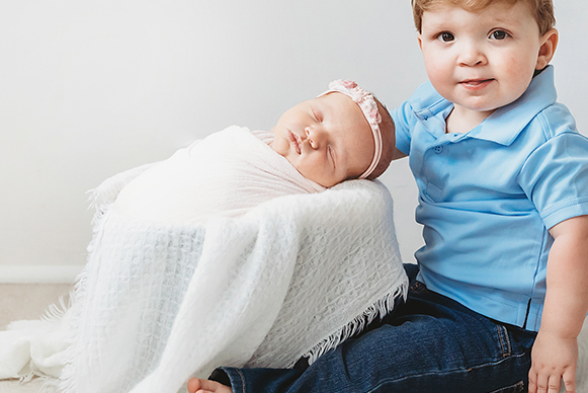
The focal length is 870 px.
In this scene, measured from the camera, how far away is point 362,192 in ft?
3.72

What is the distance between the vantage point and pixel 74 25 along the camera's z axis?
64.0 inches

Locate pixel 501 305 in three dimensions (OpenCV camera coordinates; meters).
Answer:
(0.29, 0.15, 1.20)

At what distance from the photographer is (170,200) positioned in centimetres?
111

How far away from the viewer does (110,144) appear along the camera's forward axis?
66.1 inches

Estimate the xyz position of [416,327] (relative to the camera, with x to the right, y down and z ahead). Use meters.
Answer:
(0.17, 0.18, 1.18)

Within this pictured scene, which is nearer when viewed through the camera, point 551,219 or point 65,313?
point 551,219

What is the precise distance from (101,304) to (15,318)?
55 cm

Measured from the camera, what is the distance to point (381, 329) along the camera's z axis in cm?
118

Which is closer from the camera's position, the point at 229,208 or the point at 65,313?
the point at 229,208

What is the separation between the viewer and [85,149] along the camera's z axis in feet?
5.54

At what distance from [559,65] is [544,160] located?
45cm

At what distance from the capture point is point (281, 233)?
1061 millimetres

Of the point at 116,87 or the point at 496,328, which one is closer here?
the point at 496,328

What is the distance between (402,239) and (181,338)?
0.71 metres

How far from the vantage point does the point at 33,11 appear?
1.63 metres

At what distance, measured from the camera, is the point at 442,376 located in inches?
44.9

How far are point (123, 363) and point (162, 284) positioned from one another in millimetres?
118

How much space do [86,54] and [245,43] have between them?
0.98 ft

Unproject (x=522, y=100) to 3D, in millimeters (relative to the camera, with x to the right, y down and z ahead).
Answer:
(315, -132, 1171)

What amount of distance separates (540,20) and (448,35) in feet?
0.41
